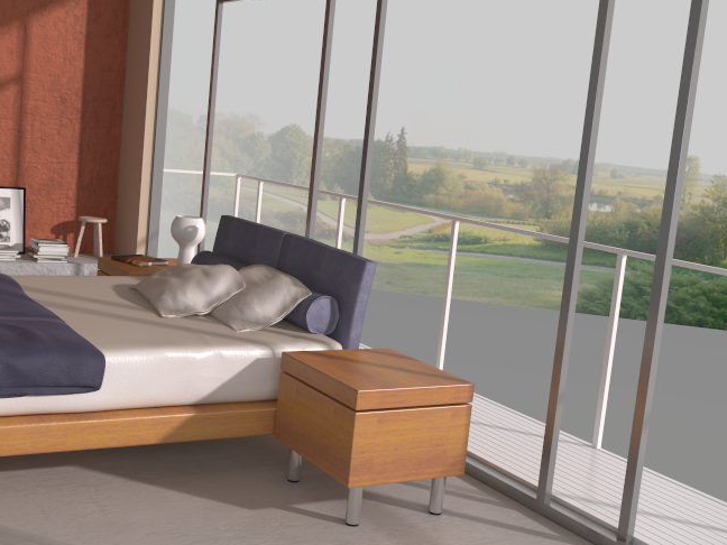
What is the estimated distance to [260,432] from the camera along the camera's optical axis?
434 cm

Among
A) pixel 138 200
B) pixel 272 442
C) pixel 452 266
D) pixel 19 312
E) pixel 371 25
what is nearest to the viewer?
pixel 19 312

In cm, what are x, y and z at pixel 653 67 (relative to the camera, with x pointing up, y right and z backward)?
(482, 681, -2372)

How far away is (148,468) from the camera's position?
4305mm

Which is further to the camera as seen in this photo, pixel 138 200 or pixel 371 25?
pixel 371 25

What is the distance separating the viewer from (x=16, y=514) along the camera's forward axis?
3673 millimetres

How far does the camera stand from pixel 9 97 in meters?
8.03

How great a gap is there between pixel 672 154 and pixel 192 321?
2285 mm

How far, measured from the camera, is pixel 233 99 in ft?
82.3

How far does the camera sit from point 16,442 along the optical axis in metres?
3.77

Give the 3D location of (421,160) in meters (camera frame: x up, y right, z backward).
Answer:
(2.76, 1.42, -24.68)

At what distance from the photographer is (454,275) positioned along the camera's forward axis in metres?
24.9

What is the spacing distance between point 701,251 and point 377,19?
2032 cm

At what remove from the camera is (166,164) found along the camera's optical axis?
25.5 meters

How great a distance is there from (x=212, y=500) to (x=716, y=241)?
21995mm

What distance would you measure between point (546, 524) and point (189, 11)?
74.7 ft

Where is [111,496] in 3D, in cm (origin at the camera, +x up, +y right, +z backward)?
(-90, -101, -395)

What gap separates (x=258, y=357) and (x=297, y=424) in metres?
0.37

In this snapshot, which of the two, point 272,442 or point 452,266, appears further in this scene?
point 452,266

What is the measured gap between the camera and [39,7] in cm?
804

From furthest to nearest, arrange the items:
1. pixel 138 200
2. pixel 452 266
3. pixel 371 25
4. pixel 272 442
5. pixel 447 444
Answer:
pixel 371 25 > pixel 138 200 > pixel 452 266 > pixel 272 442 > pixel 447 444

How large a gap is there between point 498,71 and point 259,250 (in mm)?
19607

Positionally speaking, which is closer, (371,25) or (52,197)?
(52,197)
